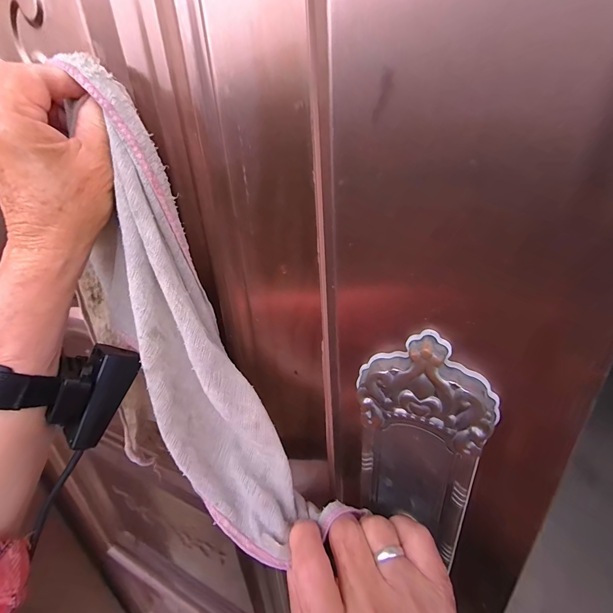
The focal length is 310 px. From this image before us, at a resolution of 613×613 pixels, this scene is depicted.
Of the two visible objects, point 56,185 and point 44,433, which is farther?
point 44,433

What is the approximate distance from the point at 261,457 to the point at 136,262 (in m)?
0.16

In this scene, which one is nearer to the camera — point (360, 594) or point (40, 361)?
point (360, 594)

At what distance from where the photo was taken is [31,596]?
96.1 cm

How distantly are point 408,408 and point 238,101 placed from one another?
0.998 ft

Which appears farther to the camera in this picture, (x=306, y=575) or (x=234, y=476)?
(x=234, y=476)

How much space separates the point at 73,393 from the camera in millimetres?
209

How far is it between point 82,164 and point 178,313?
0.10 metres

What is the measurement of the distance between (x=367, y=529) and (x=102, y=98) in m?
0.30

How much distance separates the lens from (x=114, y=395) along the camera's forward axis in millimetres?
230

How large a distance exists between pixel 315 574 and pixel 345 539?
0.078 feet

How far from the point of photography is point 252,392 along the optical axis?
233 millimetres

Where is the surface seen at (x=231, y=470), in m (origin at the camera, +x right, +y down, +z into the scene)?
(-0.052, 0.115, 0.218)

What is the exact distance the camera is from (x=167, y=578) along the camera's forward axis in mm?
799

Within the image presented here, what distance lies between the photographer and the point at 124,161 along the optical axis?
19.8 centimetres

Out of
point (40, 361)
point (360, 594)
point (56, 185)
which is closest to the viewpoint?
point (360, 594)

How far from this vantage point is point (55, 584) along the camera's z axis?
100.3 cm

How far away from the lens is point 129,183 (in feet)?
0.65

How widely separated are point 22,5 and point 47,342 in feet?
0.74

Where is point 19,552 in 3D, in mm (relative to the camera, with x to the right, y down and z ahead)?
(-185, 159, 204)

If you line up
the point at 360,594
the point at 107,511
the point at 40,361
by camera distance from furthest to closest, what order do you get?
the point at 107,511, the point at 40,361, the point at 360,594

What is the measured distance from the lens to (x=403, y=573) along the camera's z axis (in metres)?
0.16

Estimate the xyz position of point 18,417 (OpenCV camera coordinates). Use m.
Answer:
(-0.177, 0.069, 0.194)
